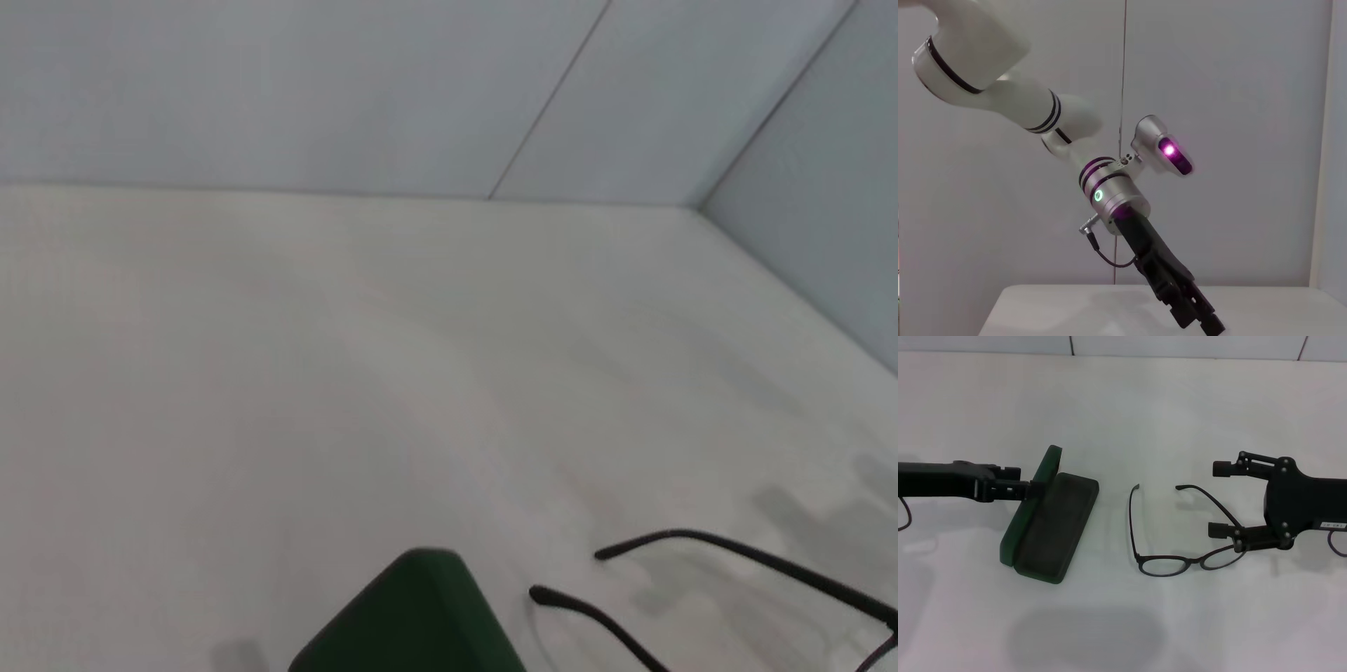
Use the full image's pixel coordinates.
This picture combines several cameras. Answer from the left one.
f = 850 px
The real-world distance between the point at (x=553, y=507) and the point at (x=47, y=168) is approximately 29.1 centimetres.
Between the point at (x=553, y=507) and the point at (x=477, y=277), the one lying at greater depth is the point at (x=477, y=277).
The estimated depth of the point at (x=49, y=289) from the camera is 36.3 centimetres.
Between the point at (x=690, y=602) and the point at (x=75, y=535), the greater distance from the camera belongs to the point at (x=690, y=602).
